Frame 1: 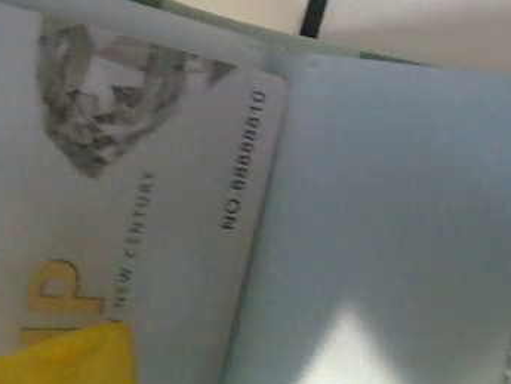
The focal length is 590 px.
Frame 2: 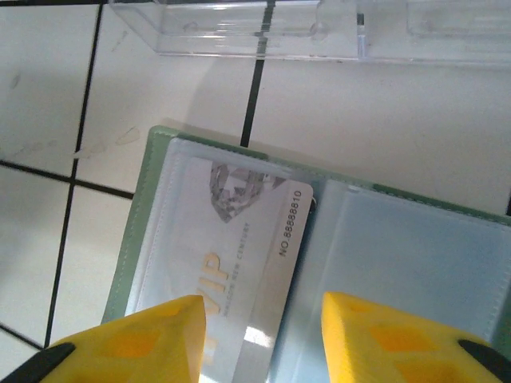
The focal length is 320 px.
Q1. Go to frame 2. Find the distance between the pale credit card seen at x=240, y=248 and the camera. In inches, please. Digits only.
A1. 5.1

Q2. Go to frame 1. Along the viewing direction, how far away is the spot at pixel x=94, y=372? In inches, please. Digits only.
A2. 3.1

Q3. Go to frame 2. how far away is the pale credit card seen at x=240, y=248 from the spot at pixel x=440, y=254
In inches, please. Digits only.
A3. 2.9

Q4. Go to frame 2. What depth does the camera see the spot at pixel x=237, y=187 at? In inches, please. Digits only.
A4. 5.3

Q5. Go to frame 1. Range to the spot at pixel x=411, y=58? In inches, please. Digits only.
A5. 4.1

